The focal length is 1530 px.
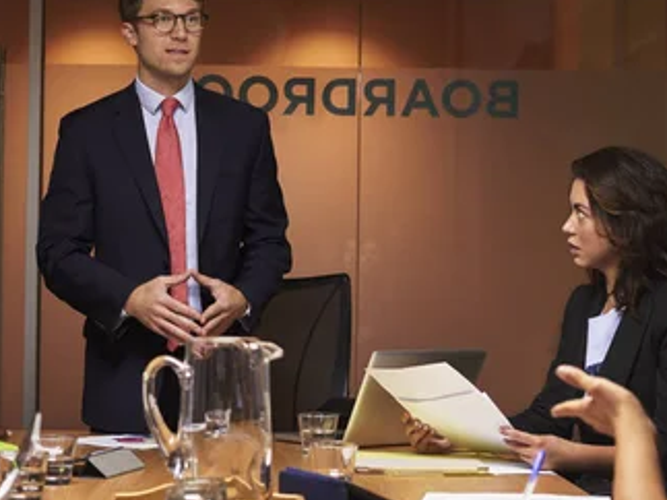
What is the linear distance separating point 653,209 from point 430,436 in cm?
84

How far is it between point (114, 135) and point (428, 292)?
169 cm

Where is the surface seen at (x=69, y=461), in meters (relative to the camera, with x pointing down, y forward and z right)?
(0.38, 2.72, -0.47)

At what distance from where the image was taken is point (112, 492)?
8.45 ft

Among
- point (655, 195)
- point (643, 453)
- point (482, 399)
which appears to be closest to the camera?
point (643, 453)

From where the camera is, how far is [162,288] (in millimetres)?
3616

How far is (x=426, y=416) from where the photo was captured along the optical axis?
3110 millimetres

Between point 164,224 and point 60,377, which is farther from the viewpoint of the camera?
point 60,377

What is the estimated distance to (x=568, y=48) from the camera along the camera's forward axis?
5585 mm

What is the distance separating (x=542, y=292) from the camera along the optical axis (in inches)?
219

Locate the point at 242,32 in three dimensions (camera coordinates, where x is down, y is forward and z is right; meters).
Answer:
(-0.78, 5.49, -0.33)

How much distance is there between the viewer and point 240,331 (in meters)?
4.09

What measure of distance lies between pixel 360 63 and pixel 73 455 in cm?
296

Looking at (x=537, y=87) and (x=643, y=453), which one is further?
(x=537, y=87)

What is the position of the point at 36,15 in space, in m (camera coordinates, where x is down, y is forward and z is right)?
(-0.84, 5.44, -1.06)

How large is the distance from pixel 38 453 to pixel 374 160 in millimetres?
3107

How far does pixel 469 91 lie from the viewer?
18.3 feet

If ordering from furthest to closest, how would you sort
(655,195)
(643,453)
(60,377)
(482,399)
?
1. (60,377)
2. (655,195)
3. (482,399)
4. (643,453)

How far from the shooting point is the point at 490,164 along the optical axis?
5.56 m

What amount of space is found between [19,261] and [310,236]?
1052 millimetres

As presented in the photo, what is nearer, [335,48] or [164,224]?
[164,224]

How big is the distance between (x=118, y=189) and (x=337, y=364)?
773 millimetres

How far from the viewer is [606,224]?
11.8 feet
